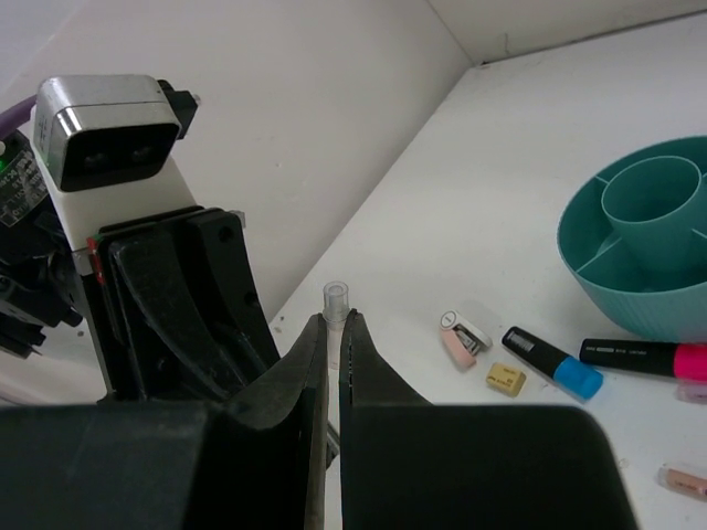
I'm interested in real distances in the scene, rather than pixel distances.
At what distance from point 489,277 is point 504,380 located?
14.7cm

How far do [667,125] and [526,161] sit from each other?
0.556ft

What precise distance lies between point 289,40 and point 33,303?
0.681 meters

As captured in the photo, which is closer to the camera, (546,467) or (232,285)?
(546,467)

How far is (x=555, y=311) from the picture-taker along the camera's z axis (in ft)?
1.432

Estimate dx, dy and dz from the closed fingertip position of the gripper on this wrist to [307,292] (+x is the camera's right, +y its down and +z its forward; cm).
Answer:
(-8.4, 2.6, 66.7)

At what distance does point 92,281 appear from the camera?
0.182 m

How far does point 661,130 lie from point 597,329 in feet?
0.836

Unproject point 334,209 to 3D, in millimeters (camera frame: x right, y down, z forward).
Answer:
(-43, -119, 887)

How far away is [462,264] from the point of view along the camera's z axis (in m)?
0.572

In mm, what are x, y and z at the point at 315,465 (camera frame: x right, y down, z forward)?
(-6, 32, 69)

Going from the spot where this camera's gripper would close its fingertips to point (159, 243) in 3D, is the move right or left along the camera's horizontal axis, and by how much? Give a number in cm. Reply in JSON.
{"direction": "left", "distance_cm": 7.4}

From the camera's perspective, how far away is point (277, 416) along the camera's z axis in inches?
2.54

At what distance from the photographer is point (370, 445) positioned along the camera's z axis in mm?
32

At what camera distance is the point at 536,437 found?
0.032 metres

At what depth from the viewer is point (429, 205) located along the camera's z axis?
70.9 cm

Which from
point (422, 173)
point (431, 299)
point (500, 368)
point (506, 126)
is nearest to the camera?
point (500, 368)

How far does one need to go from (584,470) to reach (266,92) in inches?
33.24

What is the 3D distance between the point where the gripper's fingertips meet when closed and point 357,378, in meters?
0.060

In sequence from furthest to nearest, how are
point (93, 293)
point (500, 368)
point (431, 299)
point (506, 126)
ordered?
point (506, 126) → point (431, 299) → point (500, 368) → point (93, 293)

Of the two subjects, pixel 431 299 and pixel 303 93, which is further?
pixel 303 93

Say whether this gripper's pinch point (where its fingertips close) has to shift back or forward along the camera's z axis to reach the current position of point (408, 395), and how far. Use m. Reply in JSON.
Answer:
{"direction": "back", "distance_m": 0.070}

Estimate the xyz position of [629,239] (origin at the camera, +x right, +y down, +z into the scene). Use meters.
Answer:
(0.198, -0.021, 0.313)

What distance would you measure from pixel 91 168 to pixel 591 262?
0.327m

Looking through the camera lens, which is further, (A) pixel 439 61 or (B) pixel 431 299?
(A) pixel 439 61

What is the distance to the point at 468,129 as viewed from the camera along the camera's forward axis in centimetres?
76.9

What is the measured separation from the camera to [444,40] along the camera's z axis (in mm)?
917
